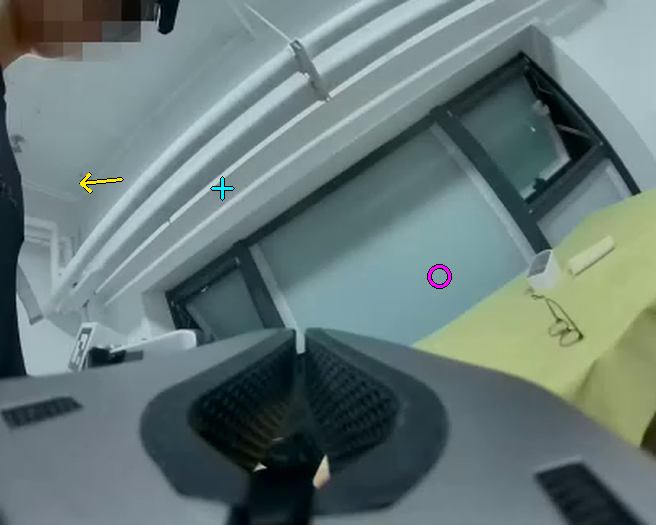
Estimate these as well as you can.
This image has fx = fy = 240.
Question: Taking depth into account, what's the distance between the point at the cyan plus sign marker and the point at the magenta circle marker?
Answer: 4.6 feet

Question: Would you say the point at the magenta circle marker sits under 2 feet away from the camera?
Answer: nope

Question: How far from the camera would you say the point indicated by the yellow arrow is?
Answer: 5.6 feet

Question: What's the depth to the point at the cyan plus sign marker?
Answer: 4.4 feet

